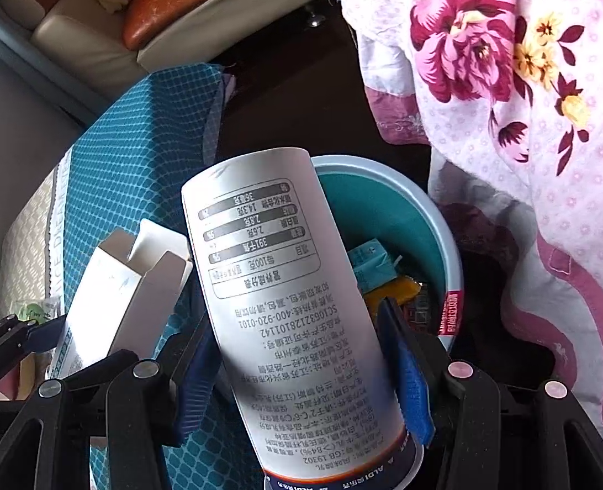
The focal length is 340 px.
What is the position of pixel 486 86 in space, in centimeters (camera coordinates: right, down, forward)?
(14.0, -11.7, 20.8)

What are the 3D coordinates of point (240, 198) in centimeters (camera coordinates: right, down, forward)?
(-1.5, -1.2, 8.4)

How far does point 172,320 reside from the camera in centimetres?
24.7

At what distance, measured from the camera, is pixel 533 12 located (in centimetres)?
13.2

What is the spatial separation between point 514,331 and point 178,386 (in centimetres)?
46.5

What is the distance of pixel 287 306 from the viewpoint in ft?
0.272

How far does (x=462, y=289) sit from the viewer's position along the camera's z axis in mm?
216

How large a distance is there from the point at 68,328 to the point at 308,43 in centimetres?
118.6

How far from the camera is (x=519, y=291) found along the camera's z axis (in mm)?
302

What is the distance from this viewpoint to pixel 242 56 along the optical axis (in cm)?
115.3

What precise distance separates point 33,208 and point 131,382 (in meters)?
0.621

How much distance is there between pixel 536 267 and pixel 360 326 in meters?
0.240

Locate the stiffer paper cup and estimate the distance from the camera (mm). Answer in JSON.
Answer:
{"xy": [294, 317], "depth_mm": 83}

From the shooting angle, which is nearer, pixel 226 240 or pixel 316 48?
pixel 226 240

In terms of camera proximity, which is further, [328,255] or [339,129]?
[339,129]

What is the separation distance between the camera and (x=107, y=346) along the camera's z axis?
0.156m

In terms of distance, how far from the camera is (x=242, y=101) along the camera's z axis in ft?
3.584

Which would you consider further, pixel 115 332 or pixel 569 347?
pixel 569 347
